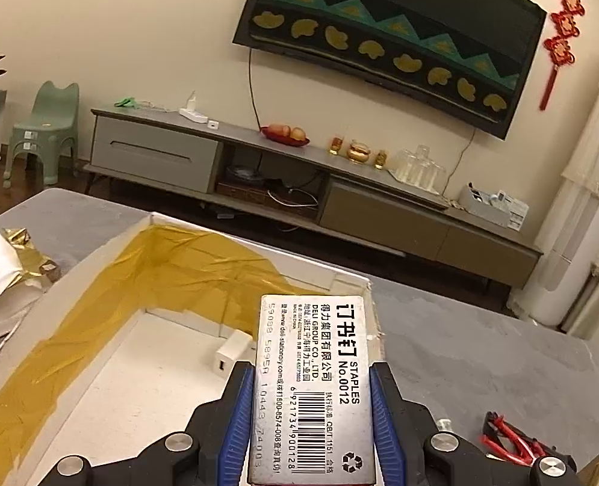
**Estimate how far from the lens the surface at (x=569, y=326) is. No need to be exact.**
The surface at (x=569, y=326) sits about 1.72 meters away.

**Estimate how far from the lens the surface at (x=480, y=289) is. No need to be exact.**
The surface at (x=480, y=289) sits about 1.89 meters away.

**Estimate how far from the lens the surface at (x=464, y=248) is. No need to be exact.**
The surface at (x=464, y=248) sits about 1.62 meters away.

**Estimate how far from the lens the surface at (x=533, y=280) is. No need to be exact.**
The surface at (x=533, y=280) sits about 1.71 meters away.

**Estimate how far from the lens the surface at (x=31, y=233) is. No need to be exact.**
The surface at (x=31, y=233) sits about 0.44 meters away.

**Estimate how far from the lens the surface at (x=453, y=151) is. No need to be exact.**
The surface at (x=453, y=151) sits about 1.80 meters away.

